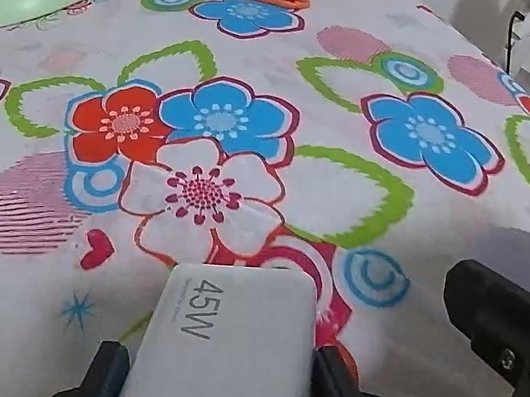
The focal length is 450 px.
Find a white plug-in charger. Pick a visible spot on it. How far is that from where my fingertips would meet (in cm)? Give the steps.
Where the fingertips would meet: pixel (214, 353), depth ≈ 13.1 cm
White plug-in charger: pixel (216, 390), depth ≈ 9.8 cm
Forward = object depth - fingertip depth = 9.8 - 13.1 = -3.3 cm
Right of the fingertips ≈ 0.1 cm
Down from the fingertips ≈ 0.0 cm
Straight-line distance = √(forward² + right² + down²) = √((-3.3)² + 0.1² + 0.0²) = 3.3 cm
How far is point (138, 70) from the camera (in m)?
0.254
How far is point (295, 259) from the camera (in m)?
0.168
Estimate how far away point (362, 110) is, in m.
0.227
